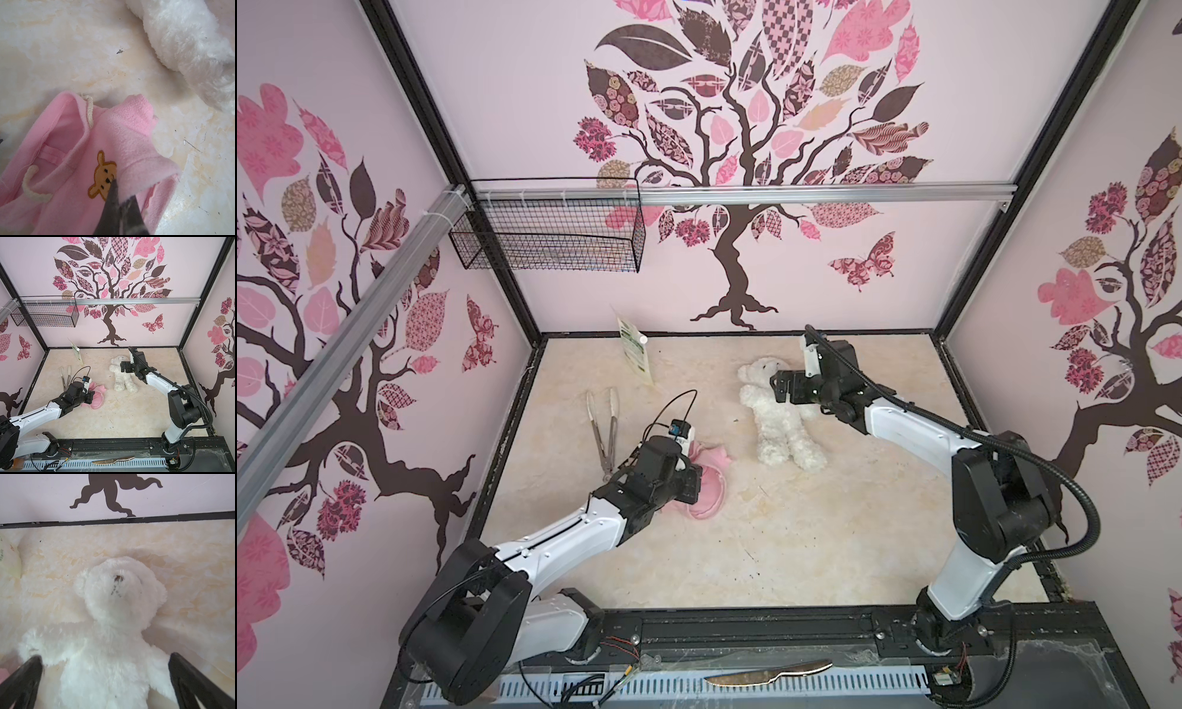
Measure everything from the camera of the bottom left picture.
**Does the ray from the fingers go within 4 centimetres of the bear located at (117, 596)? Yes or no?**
Yes.

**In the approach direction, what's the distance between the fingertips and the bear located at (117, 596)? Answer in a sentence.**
The bear located at (117, 596) lies ahead of the gripper tips, along the gripper axis, by 3.0 inches.

